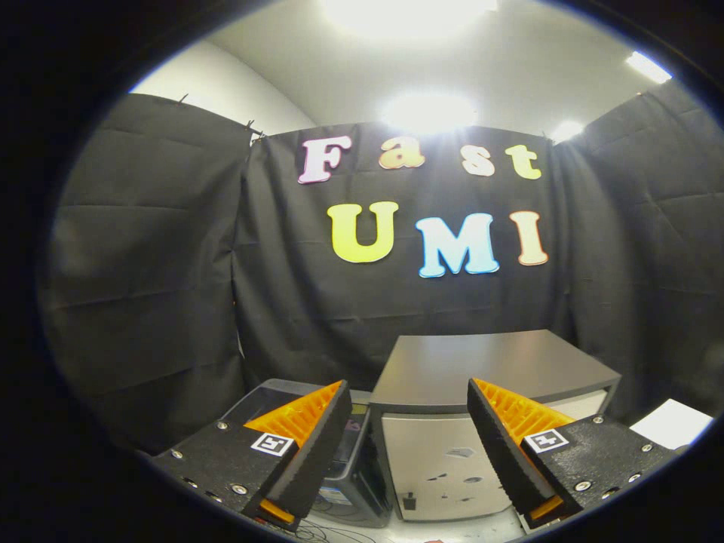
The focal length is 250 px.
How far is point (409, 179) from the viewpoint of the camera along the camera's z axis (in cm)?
109.3

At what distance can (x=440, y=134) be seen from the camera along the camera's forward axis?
1099mm

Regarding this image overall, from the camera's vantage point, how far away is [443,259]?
100.8cm

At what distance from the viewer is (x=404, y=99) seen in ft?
4.40

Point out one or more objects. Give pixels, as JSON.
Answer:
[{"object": "box-shaped cabinet", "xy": [451, 452]}, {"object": "black cloth booth wall", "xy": [164, 286]}, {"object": "dark grey appliance", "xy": [353, 467]}]

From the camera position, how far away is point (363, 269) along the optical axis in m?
1.04

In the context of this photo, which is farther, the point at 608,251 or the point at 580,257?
the point at 580,257

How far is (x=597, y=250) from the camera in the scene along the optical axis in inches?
28.59

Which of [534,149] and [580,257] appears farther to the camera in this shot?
[534,149]

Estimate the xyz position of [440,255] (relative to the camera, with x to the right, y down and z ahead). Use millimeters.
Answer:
(332, -81, 1012)

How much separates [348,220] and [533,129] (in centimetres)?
151.5

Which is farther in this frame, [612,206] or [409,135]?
[409,135]

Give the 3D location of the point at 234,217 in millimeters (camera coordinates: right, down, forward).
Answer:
(-625, -295, 1058)

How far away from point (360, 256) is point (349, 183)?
41.1cm

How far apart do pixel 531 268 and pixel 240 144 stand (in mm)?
1668

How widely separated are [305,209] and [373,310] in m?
0.59

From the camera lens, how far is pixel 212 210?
937mm

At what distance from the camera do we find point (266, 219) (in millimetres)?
1042
